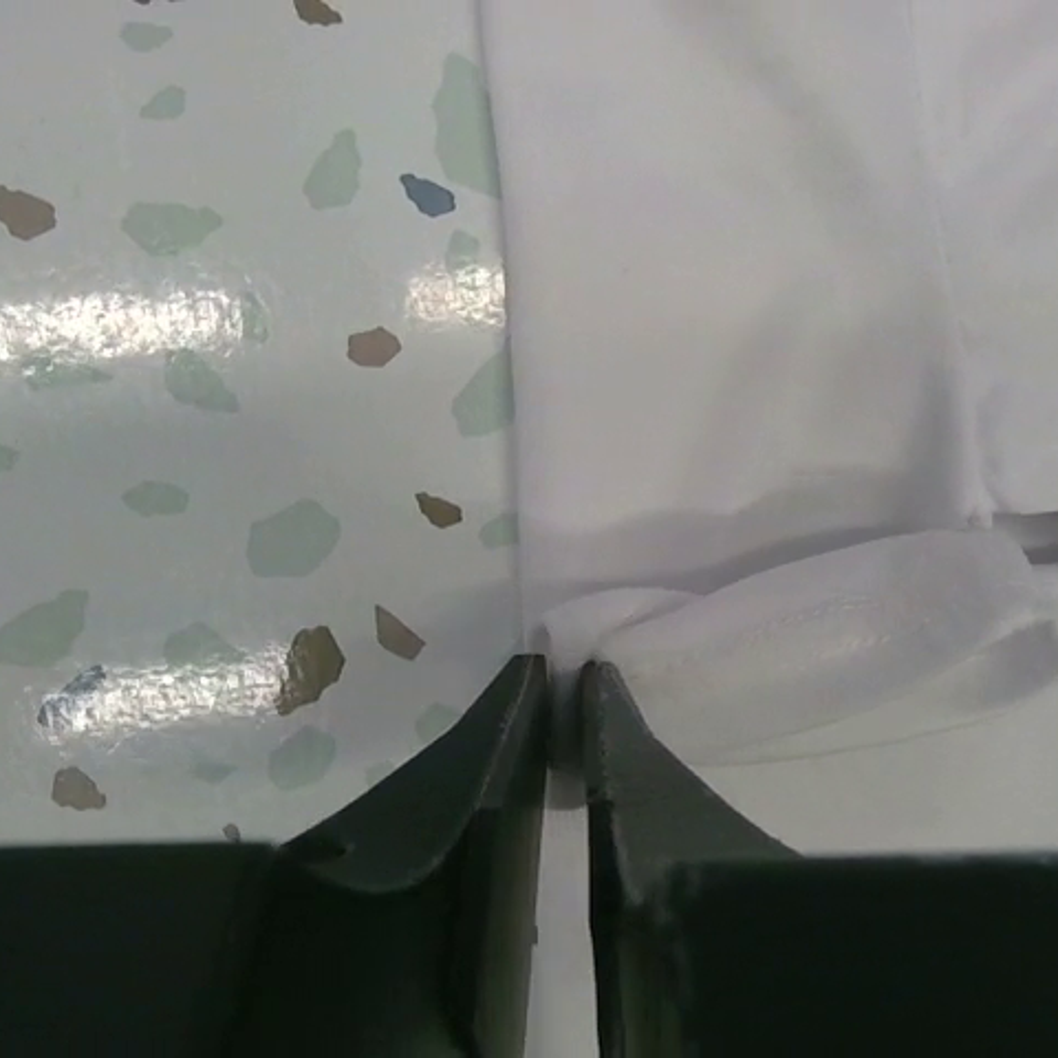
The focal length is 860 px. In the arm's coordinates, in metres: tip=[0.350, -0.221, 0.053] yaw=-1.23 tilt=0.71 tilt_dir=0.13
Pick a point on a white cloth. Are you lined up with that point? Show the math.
White cloth: pixel (873, 270)
Going straight down, the gripper lands at: (542, 630)
Offset right in the picture ≈ 0.071 m
Offset up in the picture ≈ 0.075 m
Picture right, in the arm's axes = (cos(yaw), sin(yaw)) = (cos(-1.23), sin(-1.23)) = (0.334, -0.942)
Picture up, in the arm's axes = (-sin(yaw), cos(yaw)) = (0.942, 0.334)
Move = offset right × picture right + offset up × picture up = 0.071 × (0.334, -0.942) + 0.075 × (0.942, 0.334) = (0.094, -0.042) m
New position = tip + move = (0.350, -0.221) + (0.094, -0.042) = (0.444, -0.263) m
Distance to move = √(0.094² + (-0.042)²) = 0.103 m
Lined up (within 0.02 m)? 0.103 ≥ 0.02, so no
